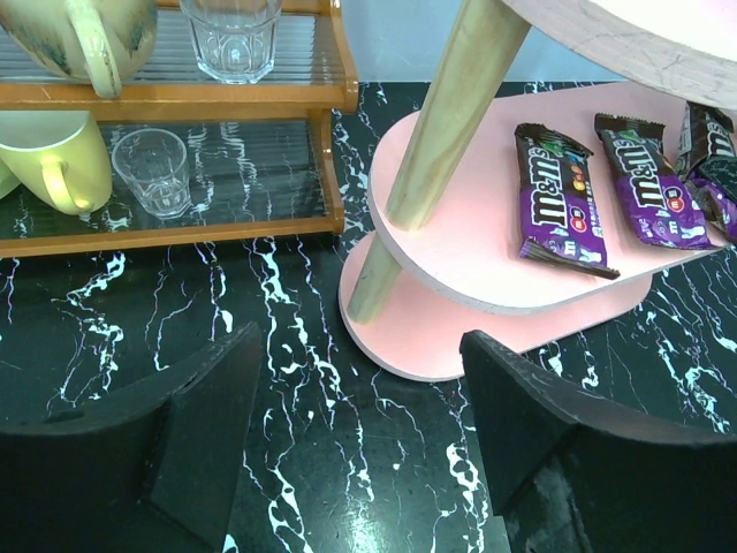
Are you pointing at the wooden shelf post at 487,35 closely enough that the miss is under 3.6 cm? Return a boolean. false
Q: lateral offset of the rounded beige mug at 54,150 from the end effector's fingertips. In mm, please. 254 mm left
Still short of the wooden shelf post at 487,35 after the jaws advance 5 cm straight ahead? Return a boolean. true
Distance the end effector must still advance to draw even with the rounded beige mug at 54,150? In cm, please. 22.8 cm
